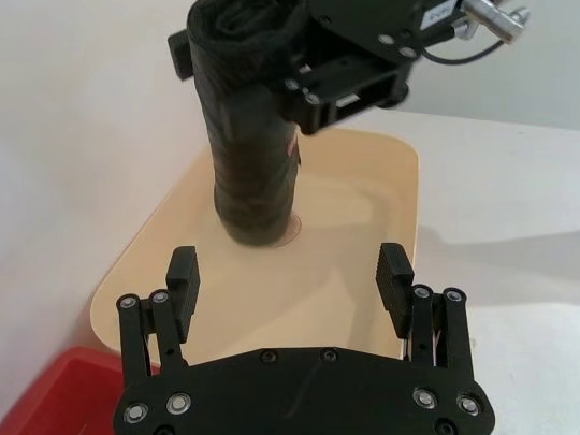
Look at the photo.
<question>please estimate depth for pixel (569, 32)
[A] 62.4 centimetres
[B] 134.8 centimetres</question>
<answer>[A]</answer>
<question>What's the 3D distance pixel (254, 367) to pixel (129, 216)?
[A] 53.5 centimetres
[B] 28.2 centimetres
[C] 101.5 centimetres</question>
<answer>[B]</answer>
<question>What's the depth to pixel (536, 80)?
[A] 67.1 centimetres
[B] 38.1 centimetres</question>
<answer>[A]</answer>
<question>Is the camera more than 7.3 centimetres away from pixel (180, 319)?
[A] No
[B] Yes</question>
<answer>[B]</answer>
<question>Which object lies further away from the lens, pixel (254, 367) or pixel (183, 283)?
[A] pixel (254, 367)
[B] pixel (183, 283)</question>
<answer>[B]</answer>
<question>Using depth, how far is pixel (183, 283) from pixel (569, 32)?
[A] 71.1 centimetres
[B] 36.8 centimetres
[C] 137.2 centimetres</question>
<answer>[A]</answer>
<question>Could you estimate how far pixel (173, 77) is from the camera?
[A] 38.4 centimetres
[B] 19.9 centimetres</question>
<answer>[A]</answer>
